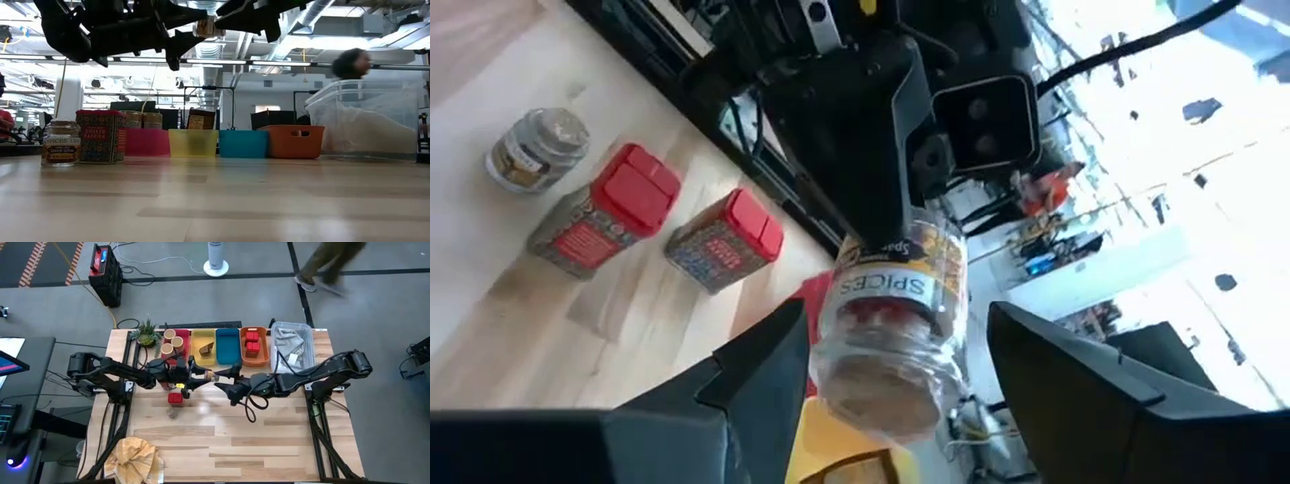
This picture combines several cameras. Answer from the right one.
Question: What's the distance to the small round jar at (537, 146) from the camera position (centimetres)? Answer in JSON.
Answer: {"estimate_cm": 28.7}

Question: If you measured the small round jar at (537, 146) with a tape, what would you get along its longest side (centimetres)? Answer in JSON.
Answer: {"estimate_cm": 7.2}

